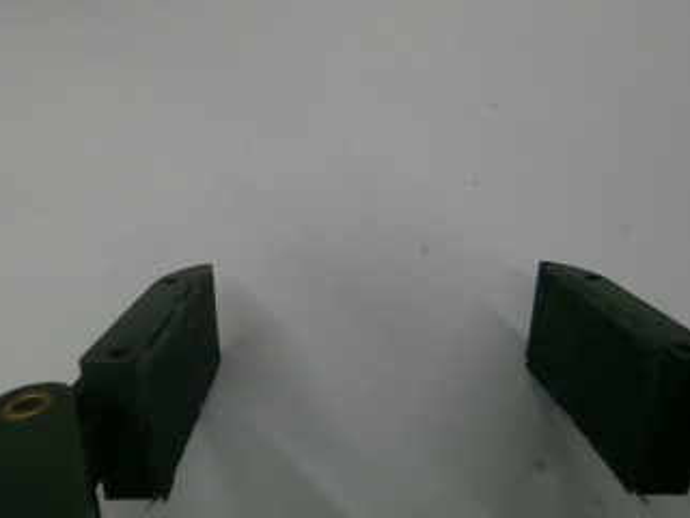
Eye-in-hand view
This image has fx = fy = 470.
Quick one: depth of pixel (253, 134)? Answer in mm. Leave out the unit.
135
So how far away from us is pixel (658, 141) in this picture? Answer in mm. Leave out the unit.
136
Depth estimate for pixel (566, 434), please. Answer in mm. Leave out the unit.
95
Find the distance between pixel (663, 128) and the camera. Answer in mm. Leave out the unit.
139
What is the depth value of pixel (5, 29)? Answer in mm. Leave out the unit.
160
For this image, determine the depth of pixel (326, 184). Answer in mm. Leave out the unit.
127
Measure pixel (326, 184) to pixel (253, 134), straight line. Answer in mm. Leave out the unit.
28
